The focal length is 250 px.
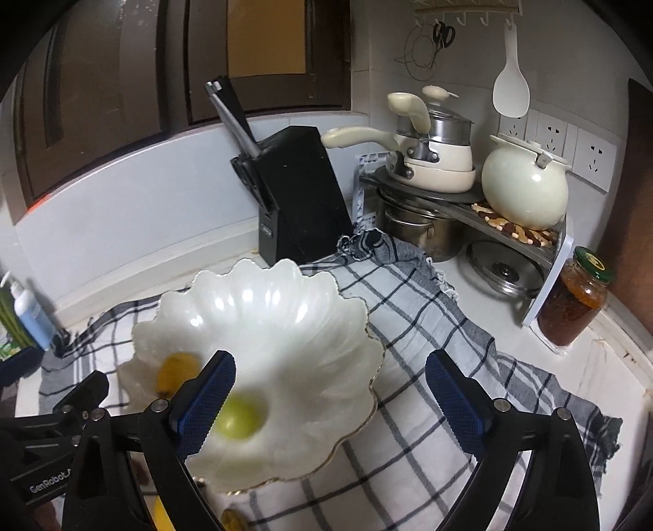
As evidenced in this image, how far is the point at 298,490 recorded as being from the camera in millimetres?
174

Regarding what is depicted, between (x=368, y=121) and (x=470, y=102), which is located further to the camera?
(x=368, y=121)

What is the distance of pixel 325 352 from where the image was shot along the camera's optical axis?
289mm

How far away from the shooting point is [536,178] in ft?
0.797

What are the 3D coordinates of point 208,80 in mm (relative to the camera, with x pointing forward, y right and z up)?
(312, -223, 368)

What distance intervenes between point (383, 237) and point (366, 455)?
35.5 centimetres

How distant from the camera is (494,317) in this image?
33.9 centimetres

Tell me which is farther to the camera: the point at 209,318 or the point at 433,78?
the point at 433,78

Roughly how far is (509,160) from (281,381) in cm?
43.3

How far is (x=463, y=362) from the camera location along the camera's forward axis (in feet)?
0.882

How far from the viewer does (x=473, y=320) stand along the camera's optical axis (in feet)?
1.111

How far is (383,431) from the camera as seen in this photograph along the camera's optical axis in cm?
22.3

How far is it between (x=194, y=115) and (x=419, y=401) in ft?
1.869

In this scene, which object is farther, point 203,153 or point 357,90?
point 357,90

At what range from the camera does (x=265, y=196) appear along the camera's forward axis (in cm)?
35.2

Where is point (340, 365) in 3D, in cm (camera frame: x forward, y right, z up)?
(26.5, 1.2, -9.2)

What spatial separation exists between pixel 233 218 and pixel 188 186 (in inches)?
4.41

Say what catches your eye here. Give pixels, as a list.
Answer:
- jam jar [571, 302]
